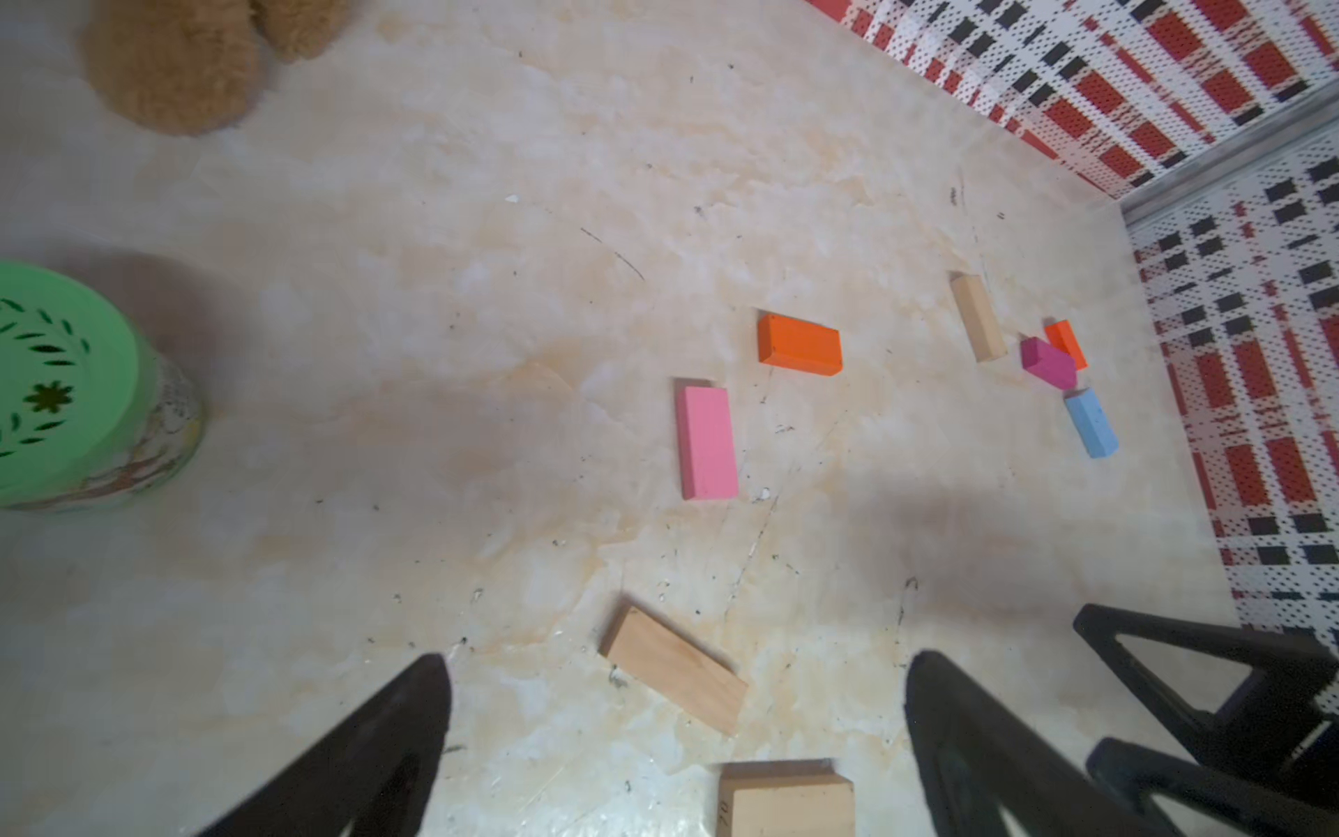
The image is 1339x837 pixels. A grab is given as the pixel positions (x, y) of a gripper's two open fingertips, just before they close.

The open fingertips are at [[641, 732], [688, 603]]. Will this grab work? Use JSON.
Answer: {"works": true}

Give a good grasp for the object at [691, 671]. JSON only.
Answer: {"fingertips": [[650, 720], [693, 621]]}

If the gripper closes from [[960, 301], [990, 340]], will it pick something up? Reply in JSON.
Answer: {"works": false, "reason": "too_narrow"}

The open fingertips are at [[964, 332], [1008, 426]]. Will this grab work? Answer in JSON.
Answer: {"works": false, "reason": "slips"}

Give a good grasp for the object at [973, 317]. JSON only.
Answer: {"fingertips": [[954, 275], [994, 365]]}

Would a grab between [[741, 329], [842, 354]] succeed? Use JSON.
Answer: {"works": true}

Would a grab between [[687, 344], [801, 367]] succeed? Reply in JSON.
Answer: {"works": false, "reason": "finger_hits_object"}

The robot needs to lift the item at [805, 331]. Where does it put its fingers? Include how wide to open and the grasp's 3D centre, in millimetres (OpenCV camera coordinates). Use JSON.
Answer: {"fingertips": [[792, 315], [797, 386]], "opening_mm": 50, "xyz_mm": [83, -42, 329]}

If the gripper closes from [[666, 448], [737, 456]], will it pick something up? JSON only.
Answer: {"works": true}

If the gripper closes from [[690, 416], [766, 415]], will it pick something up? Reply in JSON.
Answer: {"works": false, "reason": "finger_hits_object"}

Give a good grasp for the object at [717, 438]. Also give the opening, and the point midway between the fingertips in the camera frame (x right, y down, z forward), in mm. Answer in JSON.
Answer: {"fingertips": [[663, 445], [739, 446]], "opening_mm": 51, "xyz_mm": [16, 17, 278]}

